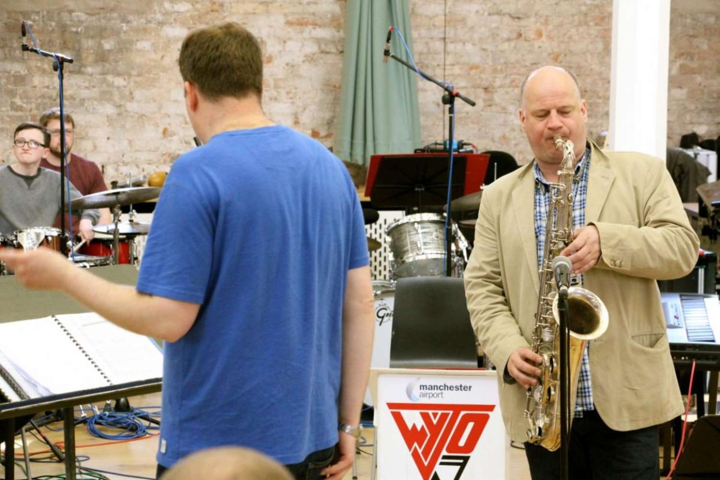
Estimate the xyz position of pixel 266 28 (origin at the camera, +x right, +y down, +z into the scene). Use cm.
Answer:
(-84, -191, 837)

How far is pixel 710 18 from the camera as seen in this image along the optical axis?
346 inches

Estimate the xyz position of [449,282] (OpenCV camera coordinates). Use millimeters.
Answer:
(449, 213, 4664)

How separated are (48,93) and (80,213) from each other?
2197 millimetres

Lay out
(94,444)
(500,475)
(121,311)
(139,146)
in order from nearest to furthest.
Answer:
(121,311), (500,475), (94,444), (139,146)

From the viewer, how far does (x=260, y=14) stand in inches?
329

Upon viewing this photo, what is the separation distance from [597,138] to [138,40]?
4.28 metres

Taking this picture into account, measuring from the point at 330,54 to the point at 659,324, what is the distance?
642 centimetres

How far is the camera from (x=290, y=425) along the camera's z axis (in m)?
1.81

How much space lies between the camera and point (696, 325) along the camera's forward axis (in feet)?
12.7

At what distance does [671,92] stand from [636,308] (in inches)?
274

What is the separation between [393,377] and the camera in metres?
3.59

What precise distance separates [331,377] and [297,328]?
175 mm

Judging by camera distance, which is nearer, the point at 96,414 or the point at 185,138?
the point at 96,414

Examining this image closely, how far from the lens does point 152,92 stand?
27.2 feet

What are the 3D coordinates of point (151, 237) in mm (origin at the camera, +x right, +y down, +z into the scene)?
(-388, -4, 1735)

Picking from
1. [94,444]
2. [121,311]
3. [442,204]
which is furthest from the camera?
[442,204]

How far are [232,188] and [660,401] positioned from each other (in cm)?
130

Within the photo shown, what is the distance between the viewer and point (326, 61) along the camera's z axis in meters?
8.48

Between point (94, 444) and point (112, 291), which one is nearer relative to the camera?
point (112, 291)

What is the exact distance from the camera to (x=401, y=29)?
26.5 feet

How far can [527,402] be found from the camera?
2.54 metres

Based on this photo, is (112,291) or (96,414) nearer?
(112,291)
